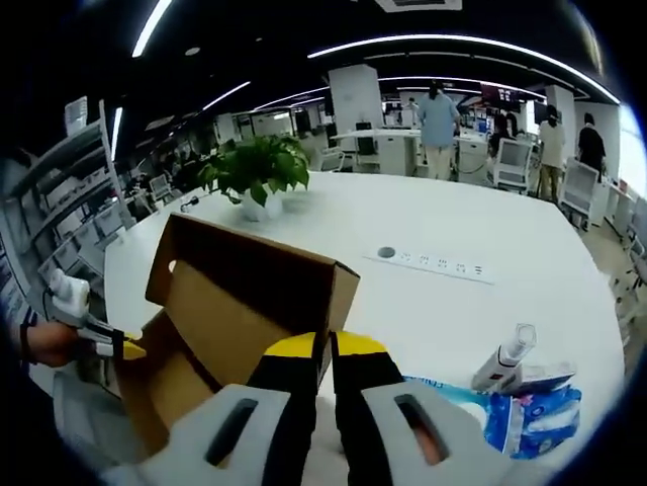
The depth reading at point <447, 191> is 697 mm.
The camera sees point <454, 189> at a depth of 708 mm.
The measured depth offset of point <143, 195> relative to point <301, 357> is 3571 mm.
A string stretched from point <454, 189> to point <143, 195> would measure 5742 mm.
